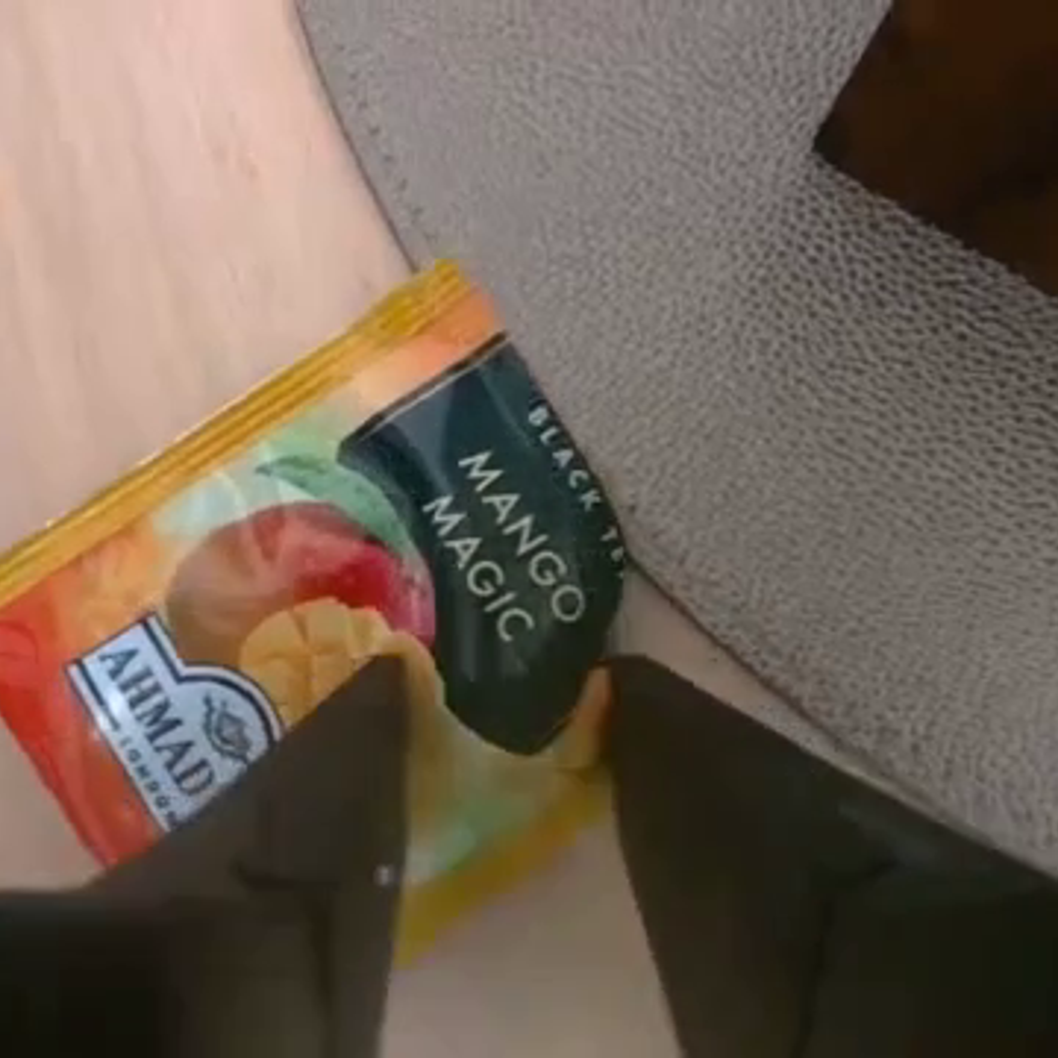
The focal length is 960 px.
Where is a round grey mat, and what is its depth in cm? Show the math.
Position in the image: (906, 504)
Edges: (678, 601), (1003, 269)
Apparent size = sqrt((1003 - 678)^2 + (601 - 269)^2) = 465 px
Physical size: about 5.2 cm
Depth = focal length * physical size / apparent size = 960 * 5.2 / 465 = 10.7 cm
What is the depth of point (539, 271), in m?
0.112
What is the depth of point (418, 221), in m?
0.115
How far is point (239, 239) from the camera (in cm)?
11.7
